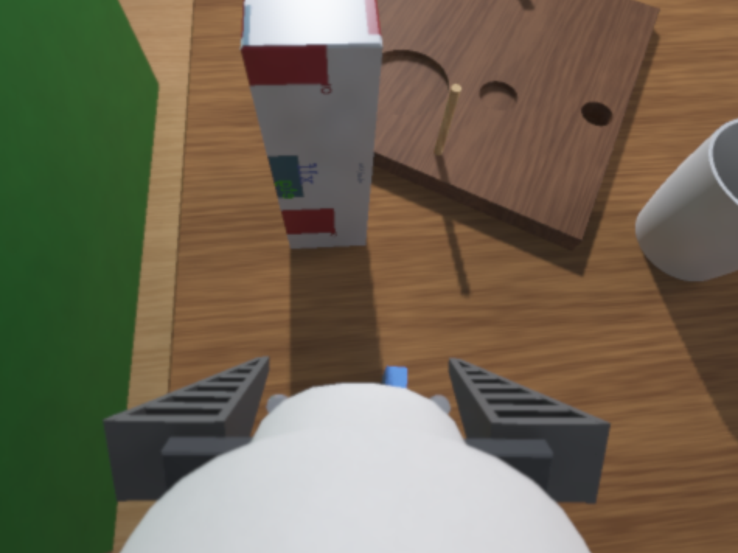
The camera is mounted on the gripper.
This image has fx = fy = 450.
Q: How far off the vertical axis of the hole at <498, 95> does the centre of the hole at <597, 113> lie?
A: 2 inches
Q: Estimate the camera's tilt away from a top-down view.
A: 23 deg
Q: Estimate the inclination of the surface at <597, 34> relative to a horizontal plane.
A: 0 deg
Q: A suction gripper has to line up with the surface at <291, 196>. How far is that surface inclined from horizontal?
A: 90 deg
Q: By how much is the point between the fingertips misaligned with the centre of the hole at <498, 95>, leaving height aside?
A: 7 inches
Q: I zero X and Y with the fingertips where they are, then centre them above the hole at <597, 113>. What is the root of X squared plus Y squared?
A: 8 inches
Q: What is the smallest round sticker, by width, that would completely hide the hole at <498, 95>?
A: 1 inch
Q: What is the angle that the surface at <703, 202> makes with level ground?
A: 89 deg
